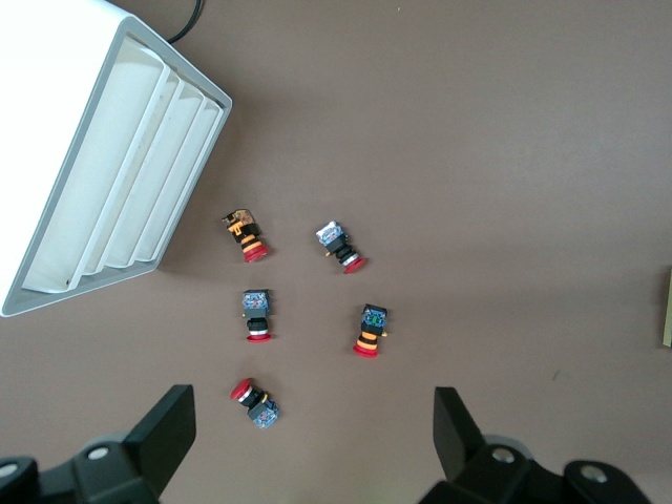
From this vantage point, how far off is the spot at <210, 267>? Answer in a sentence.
That's 24.8 inches.
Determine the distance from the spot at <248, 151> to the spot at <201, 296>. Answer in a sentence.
My estimate is 9.3 inches.
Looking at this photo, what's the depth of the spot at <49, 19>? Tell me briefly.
Depth: 12.4 inches.
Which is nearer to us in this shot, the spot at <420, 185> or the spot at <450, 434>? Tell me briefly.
The spot at <450, 434>.
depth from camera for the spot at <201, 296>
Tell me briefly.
25.1 inches or so.
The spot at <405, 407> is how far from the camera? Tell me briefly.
25.5 inches from the camera.
